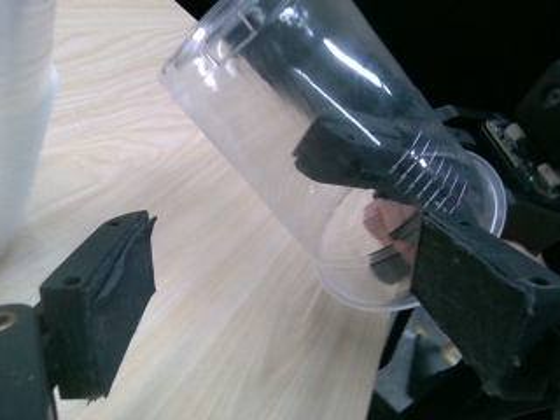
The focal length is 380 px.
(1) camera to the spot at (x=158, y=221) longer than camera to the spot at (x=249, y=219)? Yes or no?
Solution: no
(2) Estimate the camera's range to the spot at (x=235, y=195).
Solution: About 31.7 cm from the camera.
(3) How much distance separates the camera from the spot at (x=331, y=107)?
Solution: Looks like 12.2 cm.
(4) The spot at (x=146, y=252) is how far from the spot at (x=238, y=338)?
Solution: Best guess: 15.5 cm.
